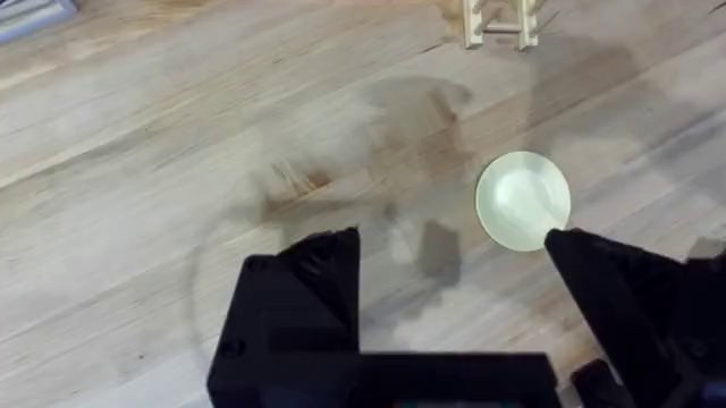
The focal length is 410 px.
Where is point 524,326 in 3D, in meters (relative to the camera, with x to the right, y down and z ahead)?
(0.188, 0.135, 0.471)

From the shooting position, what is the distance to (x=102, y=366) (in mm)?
410

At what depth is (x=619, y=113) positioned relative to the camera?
0.507 m

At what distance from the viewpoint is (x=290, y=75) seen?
45.7cm

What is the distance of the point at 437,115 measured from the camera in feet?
1.561

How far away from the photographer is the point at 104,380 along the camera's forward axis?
0.410 metres

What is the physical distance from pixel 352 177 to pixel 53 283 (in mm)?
319

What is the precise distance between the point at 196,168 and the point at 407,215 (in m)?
0.233

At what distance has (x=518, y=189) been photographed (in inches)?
18.79

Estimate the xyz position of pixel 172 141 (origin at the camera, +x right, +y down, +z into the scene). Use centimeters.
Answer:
(-19.7, -7.1, 43.5)

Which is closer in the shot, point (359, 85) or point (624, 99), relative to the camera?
point (359, 85)

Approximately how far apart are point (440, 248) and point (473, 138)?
134mm

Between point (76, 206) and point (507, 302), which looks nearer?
point (76, 206)

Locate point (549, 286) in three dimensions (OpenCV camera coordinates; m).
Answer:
(0.220, 0.090, 0.478)

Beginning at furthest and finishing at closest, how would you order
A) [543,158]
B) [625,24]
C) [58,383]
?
[625,24]
[543,158]
[58,383]

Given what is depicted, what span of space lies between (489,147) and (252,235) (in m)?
0.286

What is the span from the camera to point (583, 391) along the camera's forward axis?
464mm

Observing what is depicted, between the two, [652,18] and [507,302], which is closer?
[507,302]

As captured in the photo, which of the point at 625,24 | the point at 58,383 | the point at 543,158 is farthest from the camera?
the point at 625,24

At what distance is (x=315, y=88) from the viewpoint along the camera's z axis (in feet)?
1.507

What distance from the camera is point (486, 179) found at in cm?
47.4

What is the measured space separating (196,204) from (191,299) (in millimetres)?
99

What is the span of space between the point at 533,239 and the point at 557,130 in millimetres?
136
